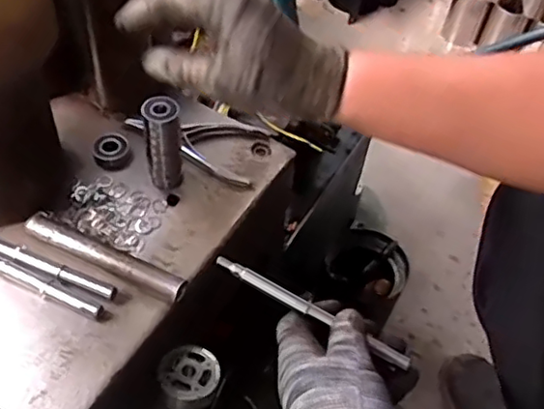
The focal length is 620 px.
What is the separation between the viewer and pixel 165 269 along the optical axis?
511 millimetres

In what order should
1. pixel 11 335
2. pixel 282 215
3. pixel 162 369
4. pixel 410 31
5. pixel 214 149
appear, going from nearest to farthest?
pixel 11 335
pixel 162 369
pixel 214 149
pixel 282 215
pixel 410 31

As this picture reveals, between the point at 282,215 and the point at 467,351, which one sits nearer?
the point at 282,215

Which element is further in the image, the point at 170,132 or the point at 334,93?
the point at 170,132

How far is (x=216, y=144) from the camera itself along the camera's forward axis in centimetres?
60.2

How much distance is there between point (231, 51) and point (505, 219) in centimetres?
28.7

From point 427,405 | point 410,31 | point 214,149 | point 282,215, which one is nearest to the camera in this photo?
point 214,149

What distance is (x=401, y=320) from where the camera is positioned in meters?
0.999

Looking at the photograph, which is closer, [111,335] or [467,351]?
[111,335]

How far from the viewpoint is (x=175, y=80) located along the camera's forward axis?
43.5 centimetres

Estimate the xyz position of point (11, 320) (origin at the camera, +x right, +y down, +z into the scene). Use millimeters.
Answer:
(-199, 89, 474)

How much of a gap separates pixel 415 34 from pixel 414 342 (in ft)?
2.834

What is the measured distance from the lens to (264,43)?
0.423m

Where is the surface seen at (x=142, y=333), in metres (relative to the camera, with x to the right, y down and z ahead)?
(-0.098, 0.097, 0.470)

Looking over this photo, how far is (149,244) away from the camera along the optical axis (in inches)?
20.76

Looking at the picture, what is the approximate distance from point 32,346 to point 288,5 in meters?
0.416

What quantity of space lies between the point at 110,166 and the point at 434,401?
61.7cm

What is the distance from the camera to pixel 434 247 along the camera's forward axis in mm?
1107

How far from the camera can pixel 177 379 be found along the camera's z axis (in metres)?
0.509

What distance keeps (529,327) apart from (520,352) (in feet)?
0.081

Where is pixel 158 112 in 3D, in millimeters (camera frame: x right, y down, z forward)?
(-94, -77, 518)

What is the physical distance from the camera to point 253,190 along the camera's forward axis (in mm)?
573

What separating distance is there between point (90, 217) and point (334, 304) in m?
0.224
